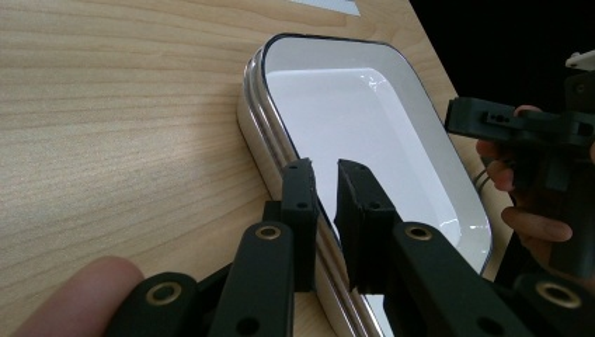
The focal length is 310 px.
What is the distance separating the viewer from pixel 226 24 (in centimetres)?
15.8

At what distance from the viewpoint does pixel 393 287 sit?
69mm

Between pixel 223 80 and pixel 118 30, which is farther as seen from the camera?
pixel 223 80

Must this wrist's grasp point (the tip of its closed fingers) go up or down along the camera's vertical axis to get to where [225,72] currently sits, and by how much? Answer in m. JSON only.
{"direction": "up", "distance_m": 0.054}

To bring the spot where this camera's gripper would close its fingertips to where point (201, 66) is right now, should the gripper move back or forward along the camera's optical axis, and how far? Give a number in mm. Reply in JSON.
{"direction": "forward", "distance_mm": 24}

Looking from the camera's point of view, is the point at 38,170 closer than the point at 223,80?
Yes

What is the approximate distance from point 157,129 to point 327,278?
8.1cm

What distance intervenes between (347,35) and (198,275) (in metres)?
0.214

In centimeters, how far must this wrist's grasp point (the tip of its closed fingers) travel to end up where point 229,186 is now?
4.0

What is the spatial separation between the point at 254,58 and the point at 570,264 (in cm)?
25.8

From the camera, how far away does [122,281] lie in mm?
55

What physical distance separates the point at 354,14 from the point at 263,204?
0.213m

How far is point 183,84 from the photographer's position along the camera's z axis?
0.420 feet

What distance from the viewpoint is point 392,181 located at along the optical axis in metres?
0.199

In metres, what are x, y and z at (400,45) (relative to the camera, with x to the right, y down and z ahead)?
(0.108, -0.129, 0.318)

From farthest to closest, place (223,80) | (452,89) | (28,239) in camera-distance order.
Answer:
(452,89) → (223,80) → (28,239)

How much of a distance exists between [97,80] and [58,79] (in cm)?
1.1

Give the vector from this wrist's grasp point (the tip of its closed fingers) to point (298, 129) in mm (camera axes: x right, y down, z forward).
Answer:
(-9, -28, 49)

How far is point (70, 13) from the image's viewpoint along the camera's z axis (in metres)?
0.107

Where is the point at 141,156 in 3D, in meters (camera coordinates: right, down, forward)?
(-0.055, -0.004, 0.107)

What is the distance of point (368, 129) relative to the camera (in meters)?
0.202

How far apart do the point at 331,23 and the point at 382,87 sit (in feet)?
0.209

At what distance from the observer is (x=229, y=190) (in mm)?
125

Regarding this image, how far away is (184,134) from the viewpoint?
0.121m

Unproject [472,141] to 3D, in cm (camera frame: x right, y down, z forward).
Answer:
(21.1, -3.3, 36.6)

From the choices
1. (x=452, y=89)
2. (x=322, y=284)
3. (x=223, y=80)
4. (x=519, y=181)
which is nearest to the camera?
(x=322, y=284)

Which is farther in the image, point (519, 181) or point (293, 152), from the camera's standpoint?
point (519, 181)
